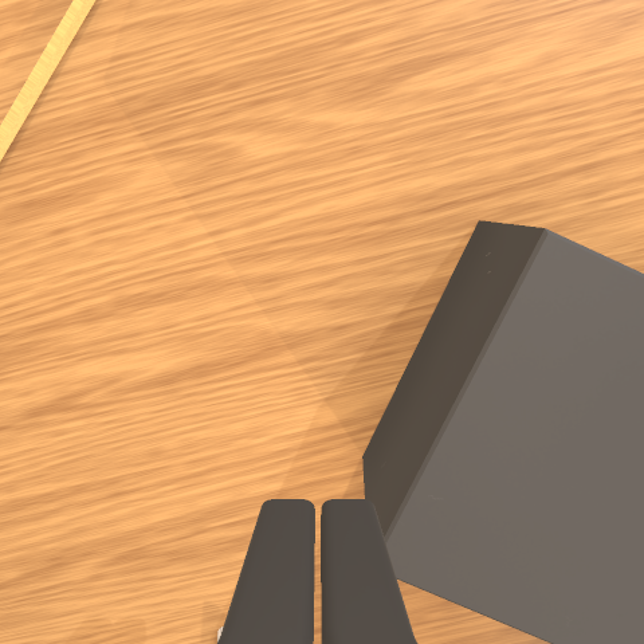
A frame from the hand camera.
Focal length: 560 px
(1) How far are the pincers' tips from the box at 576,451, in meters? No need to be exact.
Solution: Around 0.06 meters
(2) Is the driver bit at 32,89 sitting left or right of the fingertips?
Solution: Left
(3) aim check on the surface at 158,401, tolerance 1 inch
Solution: No
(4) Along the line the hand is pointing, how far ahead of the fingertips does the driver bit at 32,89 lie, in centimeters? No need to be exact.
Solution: Around 8 centimeters
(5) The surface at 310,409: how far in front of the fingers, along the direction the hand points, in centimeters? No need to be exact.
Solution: Around 8 centimeters
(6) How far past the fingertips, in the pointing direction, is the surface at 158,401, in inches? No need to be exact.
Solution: Around 3 inches
